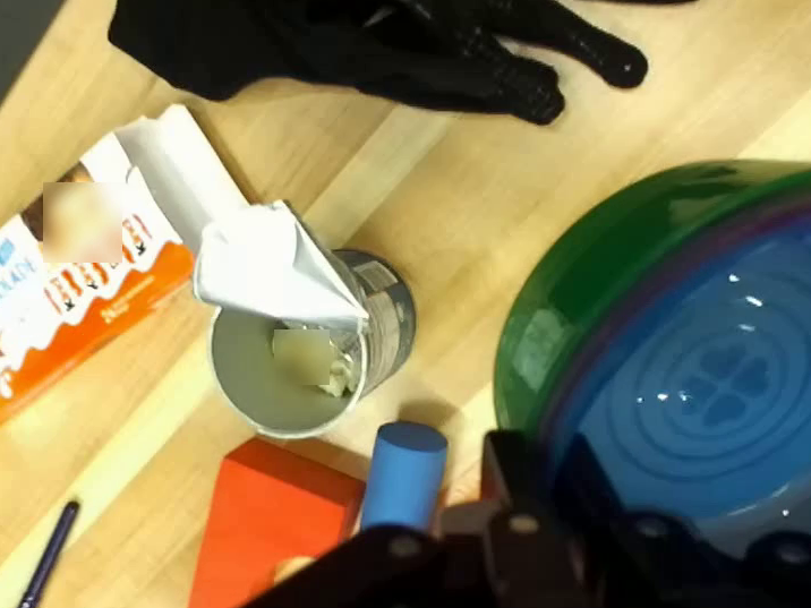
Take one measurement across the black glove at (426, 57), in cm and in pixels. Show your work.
Actual span ≈ 25.4 cm
Edges: (133, 57), (643, 57)
Span in pixels = 643 - 133 = 510 px
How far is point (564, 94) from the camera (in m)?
0.389
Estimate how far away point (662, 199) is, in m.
0.169
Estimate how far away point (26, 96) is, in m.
0.478
